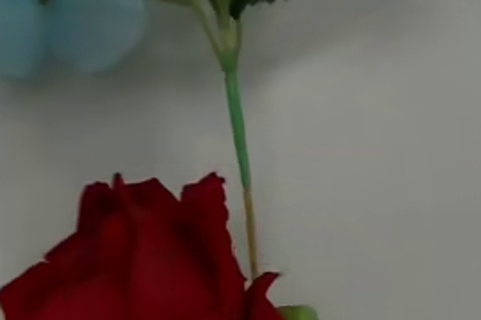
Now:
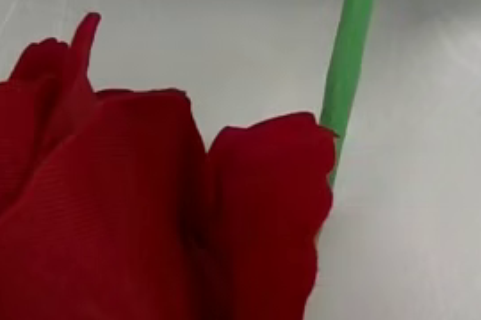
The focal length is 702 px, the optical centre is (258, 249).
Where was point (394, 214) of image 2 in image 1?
[277, 177]
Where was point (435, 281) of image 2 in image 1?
[309, 203]
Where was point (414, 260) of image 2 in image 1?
[295, 196]
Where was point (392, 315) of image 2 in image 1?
[295, 227]
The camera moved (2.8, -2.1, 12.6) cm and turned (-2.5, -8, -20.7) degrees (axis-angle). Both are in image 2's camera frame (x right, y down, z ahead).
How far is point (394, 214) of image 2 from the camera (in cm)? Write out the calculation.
Match in image 1: (277, 177)
Lens distortion: small
Without the rotation = (277, 177) rotated by (2.5, 8, 20.7) degrees = (405, 175)
Disparity in y = 175 − 214 = -39 px
Pixels from centre = 175 − 249 = -74 px
Depth = (focal length × move down − pixels from centre × move ahead) / disparity = (702 × (-2.1) − (-74) × 12.6) / (-39) = (-1474.2 − (-932.4)) / (-39) = -541.8 / (-39) = 13.9 cm
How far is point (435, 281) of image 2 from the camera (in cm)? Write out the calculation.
Match in image 1: (309, 203)
Lens distortion: small
Without the rotation = (309, 203) rotated by (2.5, 8, 20.7) degrees = (426, 211)
Disparity in y = 211 − 281 = -70 px
Pixels from centre = 211 − 249 = -38 px
Depth = (focal length × move down − pixels from centre × move ahead) / disparity = (702 × (-2.1) − (-38) × 12.6) / (-70) = (-1474.2 − (-478.8)) / (-70) = -995.4 / (-70) = 14.2 cm
